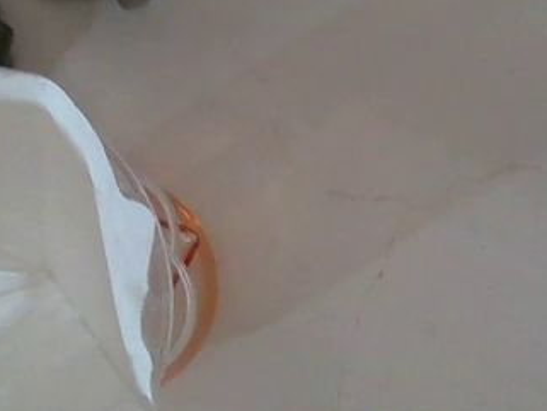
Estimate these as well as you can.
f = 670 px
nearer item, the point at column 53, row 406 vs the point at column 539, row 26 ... point at column 53, row 406
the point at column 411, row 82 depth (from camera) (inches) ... 12.7
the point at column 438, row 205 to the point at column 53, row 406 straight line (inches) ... 8.4
